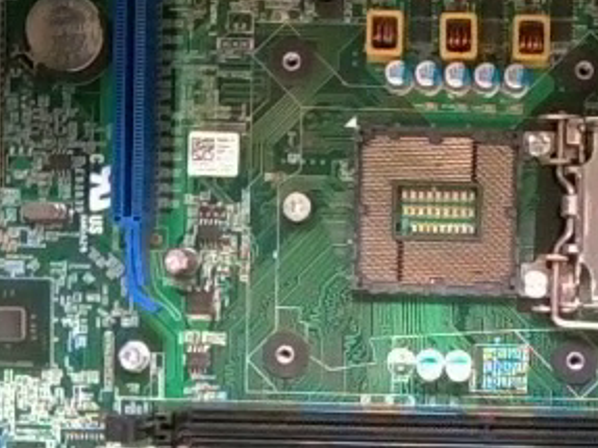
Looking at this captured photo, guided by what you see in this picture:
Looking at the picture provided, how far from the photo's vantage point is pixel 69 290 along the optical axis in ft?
0.736

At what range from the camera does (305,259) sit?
215 millimetres

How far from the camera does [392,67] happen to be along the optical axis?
0.208m

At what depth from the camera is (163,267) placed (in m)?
0.221

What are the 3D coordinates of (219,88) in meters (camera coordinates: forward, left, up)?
(0.222, 0.019, 0.034)

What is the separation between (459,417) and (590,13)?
0.109m

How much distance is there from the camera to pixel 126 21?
217mm

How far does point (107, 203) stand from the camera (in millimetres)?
224

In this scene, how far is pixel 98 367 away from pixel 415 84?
0.360ft

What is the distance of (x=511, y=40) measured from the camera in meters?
0.210

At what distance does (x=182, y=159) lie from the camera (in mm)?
223

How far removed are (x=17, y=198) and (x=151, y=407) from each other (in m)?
0.064

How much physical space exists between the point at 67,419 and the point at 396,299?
0.091m

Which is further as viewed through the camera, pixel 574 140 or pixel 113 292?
pixel 113 292

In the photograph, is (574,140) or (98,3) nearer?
(574,140)

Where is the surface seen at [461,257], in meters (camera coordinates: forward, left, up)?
(0.208, -0.042, -0.008)

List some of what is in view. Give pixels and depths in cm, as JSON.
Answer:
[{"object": "green motherboard", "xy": [288, 238], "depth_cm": 21.6}]
